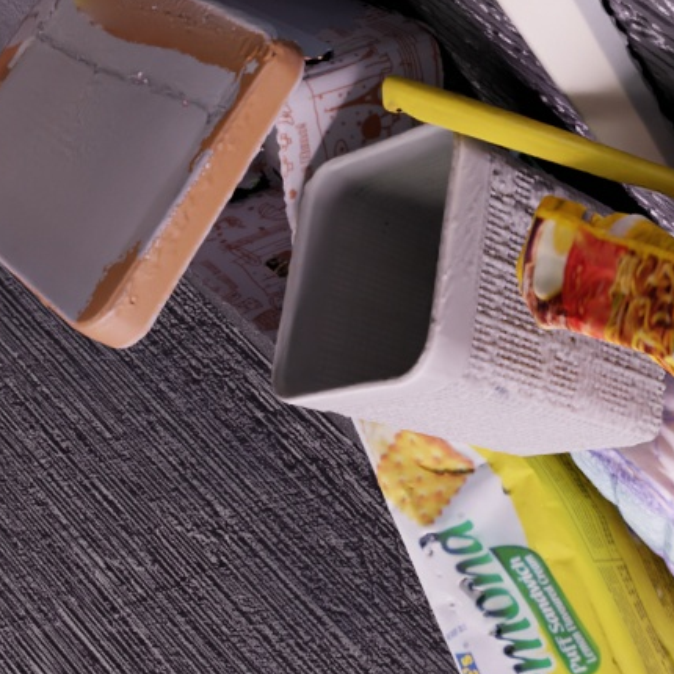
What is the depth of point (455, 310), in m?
0.465
